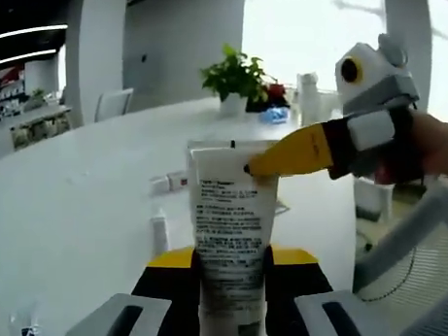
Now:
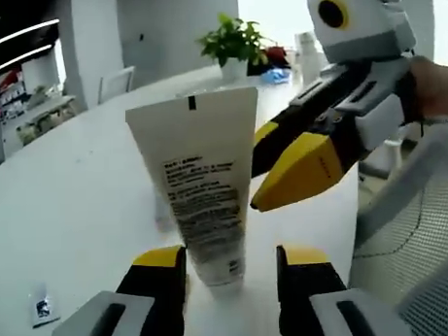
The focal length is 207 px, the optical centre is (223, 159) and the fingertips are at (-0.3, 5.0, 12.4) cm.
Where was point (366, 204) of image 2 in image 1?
[362, 249]
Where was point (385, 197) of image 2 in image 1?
[384, 250]
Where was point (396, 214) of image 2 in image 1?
[393, 265]
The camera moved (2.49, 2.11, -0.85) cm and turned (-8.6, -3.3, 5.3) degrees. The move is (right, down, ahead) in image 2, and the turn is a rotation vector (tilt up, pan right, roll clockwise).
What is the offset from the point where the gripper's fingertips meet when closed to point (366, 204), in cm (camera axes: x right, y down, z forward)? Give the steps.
Match in image 1: (362, 249)
Lens distortion: too large to triangulate
Depth ~ 23.6 cm
Right of the camera ~ 20.3 cm
Down from the camera ~ 6.3 cm
Offset = (right, down, depth) - fingertips = (20.3, 6.3, 23.6) - (-0.3, 5.0, 12.4) = (20.6, 1.3, 11.2) cm
Is that point where the fingertips would close? no
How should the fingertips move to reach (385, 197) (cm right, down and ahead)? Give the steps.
Match in image 1: (384, 250)
Lens distortion: too large to triangulate
Depth ~ 19.8 cm
Right of the camera ~ 20.4 cm
Down from the camera ~ 4.8 cm
Offset = (right, down, depth) - fingertips = (20.4, 4.8, 19.8) - (-0.3, 5.0, 12.4) = (20.7, -0.2, 7.4) cm
Is that point where the fingertips would close? no
